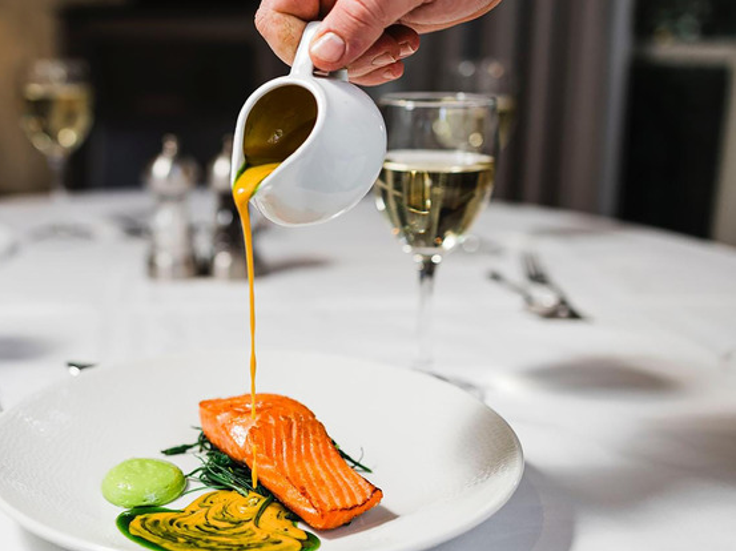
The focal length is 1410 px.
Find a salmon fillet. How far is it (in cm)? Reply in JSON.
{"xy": [290, 457], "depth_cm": 72.5}
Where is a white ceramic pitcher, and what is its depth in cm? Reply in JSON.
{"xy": [322, 151], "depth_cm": 71.8}
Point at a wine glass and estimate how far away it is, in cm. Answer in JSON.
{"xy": [434, 181], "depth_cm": 88.6}
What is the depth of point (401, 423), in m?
0.805
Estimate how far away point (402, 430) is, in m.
0.799
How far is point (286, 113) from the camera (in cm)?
76.2
